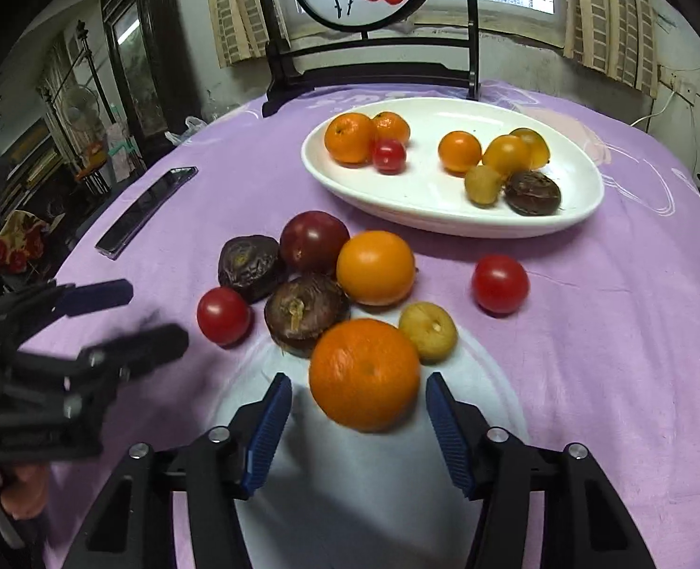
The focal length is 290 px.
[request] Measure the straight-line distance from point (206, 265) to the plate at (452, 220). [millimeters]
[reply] Roughly 169 millimeters
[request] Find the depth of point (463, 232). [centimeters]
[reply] Roughly 14.7 centimeters
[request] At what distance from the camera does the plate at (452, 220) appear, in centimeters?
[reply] Roughly 13.5 centimeters
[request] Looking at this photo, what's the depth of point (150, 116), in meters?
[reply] Roughly 1.144 meters
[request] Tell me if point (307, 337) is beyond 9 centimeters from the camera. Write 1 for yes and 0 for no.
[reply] 1
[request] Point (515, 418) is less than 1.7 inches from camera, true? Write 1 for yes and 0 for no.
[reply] 0
